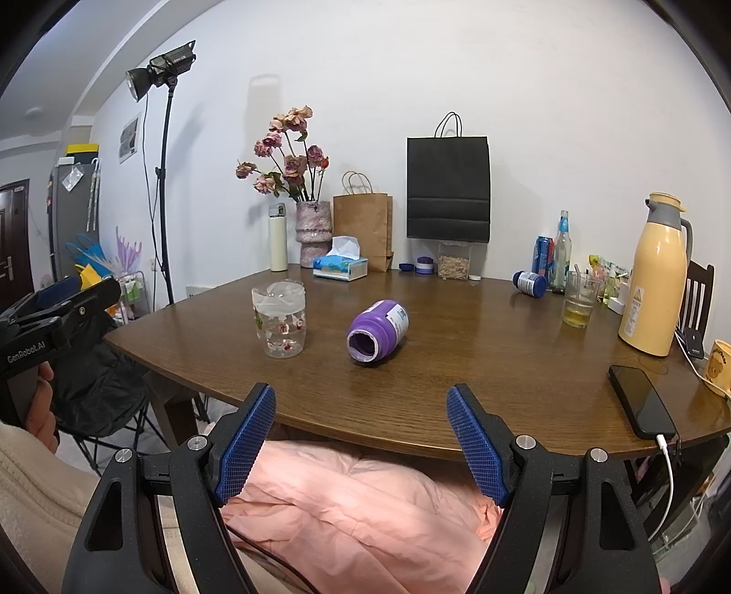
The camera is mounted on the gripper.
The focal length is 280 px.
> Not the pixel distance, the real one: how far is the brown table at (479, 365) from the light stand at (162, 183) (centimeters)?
~122.7cm
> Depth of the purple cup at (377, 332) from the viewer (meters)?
~0.334m
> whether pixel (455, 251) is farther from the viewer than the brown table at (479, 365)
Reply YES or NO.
YES
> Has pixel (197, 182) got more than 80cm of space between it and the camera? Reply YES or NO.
YES
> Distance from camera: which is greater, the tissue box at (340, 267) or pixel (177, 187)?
pixel (177, 187)
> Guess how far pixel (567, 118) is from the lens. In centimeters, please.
~61.2cm
